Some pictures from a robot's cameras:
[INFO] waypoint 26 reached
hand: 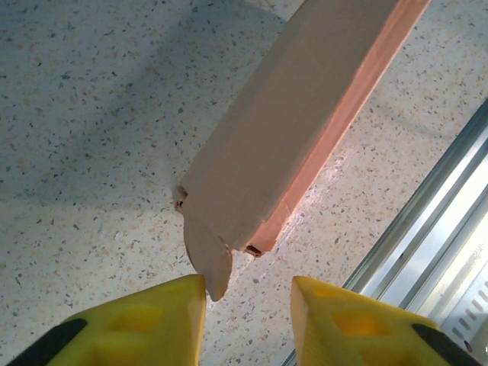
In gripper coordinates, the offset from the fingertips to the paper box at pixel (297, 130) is 2 cm right, 4 cm up and 3 cm forward.
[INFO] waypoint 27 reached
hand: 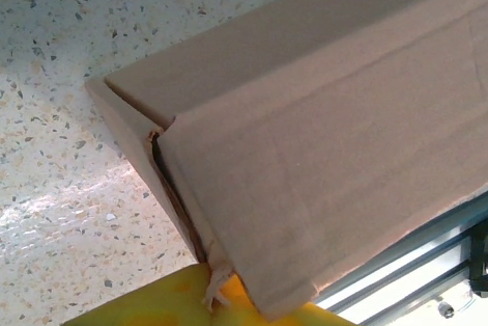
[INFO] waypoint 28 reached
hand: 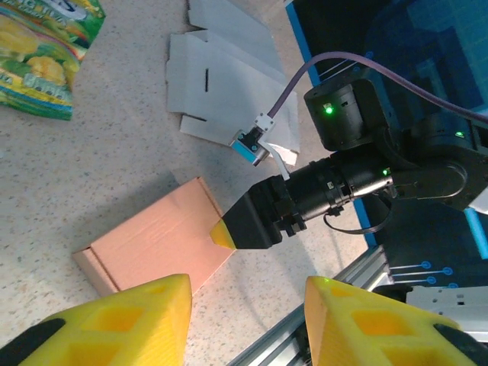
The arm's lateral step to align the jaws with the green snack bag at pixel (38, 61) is 19 cm left.
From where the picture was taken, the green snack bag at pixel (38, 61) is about 27 cm away.
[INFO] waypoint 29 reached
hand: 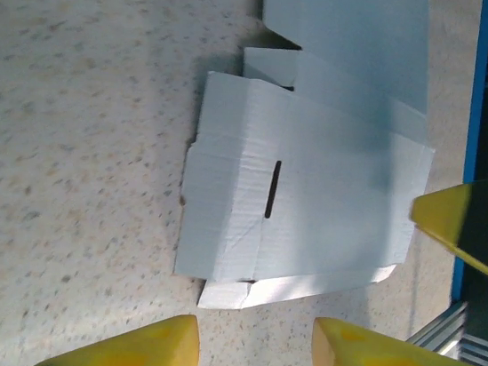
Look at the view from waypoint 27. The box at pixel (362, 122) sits 5 cm from the gripper's fingertips.
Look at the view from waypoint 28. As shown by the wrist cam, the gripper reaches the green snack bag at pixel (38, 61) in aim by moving up.
